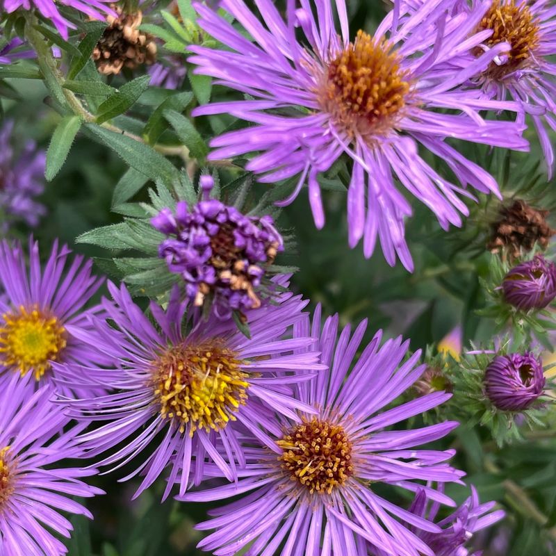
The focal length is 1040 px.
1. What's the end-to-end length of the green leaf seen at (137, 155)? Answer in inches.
0.6 in
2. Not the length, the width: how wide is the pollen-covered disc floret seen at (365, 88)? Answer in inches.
0.6 in
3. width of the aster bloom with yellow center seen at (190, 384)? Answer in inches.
1.4 in
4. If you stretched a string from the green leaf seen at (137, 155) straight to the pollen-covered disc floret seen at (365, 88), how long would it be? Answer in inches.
1.4 in
